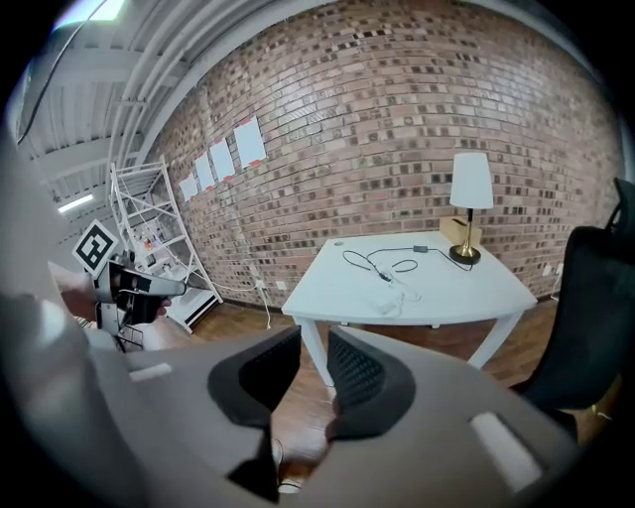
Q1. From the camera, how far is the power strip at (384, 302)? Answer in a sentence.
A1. It's 36.1 cm away.

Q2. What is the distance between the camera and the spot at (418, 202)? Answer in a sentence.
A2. That's 69.3 cm.

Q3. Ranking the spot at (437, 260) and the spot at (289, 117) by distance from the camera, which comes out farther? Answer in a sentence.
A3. The spot at (289, 117) is more distant.

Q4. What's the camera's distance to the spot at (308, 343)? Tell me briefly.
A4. Estimated at 55.8 cm.

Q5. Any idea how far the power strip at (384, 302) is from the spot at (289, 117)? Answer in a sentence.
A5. The distance is about 102.2 cm.

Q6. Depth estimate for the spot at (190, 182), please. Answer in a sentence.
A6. That's 112.4 cm.

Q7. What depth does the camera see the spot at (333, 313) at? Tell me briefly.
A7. 40.0 cm from the camera.

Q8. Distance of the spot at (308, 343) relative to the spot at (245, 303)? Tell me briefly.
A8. Just about 136.8 cm.

